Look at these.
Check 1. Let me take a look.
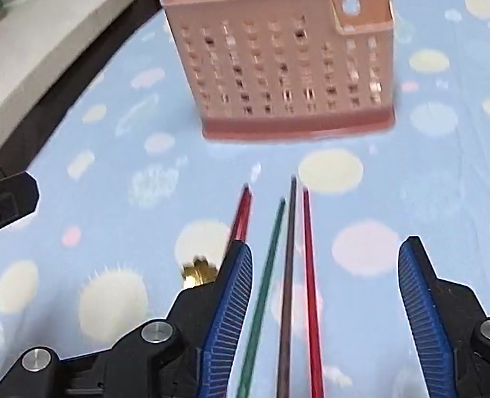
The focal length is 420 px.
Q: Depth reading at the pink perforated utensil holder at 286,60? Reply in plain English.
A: From the look of it, the pink perforated utensil holder at 286,60 is 13 inches from the camera.
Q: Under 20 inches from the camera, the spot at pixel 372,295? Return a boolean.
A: true
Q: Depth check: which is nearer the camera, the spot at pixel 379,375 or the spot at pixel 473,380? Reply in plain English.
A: From the camera's viewpoint, the closer of the spot at pixel 379,375 and the spot at pixel 473,380 is the spot at pixel 473,380.
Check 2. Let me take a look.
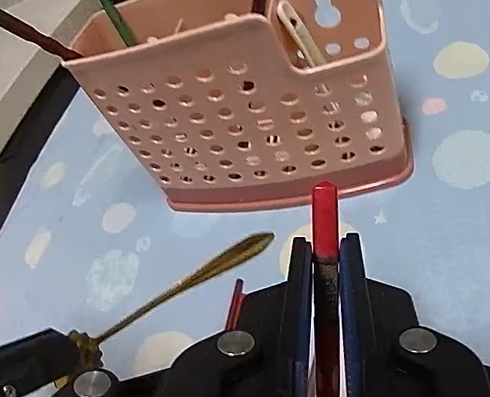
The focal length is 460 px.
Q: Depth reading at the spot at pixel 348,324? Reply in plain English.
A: Looking through the camera, the spot at pixel 348,324 is about 4 inches away.
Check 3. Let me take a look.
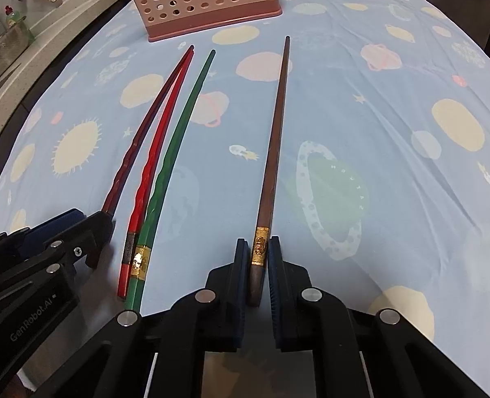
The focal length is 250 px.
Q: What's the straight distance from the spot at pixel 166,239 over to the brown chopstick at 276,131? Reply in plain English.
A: Going straight from the spot at pixel 166,239 to the brown chopstick at 276,131 covers 4 inches.
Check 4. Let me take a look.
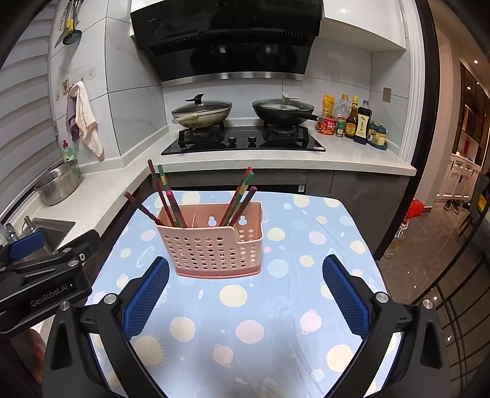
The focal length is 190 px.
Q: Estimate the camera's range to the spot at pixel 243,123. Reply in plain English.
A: The spot at pixel 243,123 appears at a camera distance of 46 inches.
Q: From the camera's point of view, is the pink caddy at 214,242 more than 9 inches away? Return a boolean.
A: true
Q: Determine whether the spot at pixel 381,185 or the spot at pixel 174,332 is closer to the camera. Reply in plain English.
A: Of the two, the spot at pixel 381,185 and the spot at pixel 174,332, the one nearest the camera is the spot at pixel 174,332.
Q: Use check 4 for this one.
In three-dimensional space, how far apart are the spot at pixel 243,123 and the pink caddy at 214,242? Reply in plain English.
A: The pink caddy at 214,242 lies at a distance from the spot at pixel 243,123 of about 41 inches.
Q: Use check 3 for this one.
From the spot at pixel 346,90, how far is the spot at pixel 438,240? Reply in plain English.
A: Measured point to point, the spot at pixel 346,90 and the spot at pixel 438,240 are 5 inches apart.
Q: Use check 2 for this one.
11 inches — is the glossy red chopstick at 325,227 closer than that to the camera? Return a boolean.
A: true
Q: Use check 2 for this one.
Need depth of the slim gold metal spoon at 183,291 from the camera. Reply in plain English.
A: The slim gold metal spoon at 183,291 is at a depth of 12 inches.
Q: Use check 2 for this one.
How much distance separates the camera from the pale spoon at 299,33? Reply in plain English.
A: Measured from the camera, the pale spoon at 299,33 is 11 inches away.
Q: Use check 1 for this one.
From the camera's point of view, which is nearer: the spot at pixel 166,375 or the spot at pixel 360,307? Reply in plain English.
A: Depth-wise, of the spot at pixel 166,375 and the spot at pixel 360,307, the nearer is the spot at pixel 166,375.
